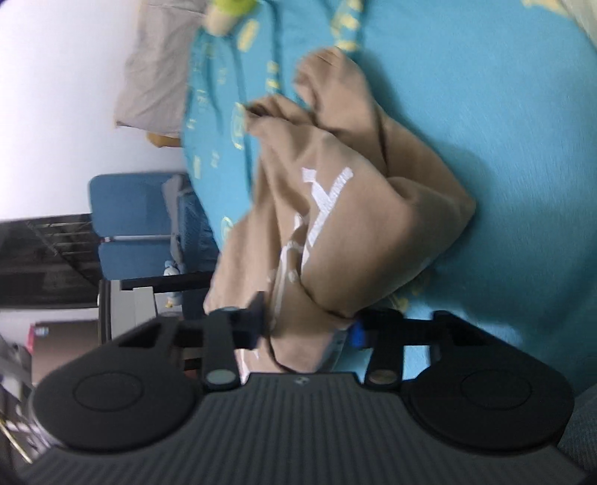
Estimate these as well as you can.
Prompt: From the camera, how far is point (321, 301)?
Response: Somewhere near 101 millimetres.

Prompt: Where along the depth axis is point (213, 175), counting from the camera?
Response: About 602 millimetres from the camera.

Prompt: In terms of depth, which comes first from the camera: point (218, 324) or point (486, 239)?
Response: Point (218, 324), it seems.

